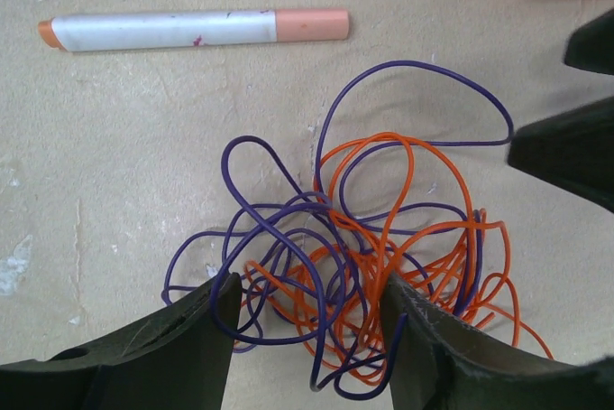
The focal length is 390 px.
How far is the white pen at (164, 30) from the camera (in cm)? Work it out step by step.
Actual span ≈ 12.2 cm
Edge pixels: (41, 34), (348, 25)
Apparent span = √((348 − 41)² + (34 − 25)²) = 307 px
Depth = focal length × actual span / apparent span = 390 × 12.2 / 307 = 15.5 cm
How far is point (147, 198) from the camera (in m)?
0.169
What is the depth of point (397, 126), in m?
0.176
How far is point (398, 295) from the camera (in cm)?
11.6
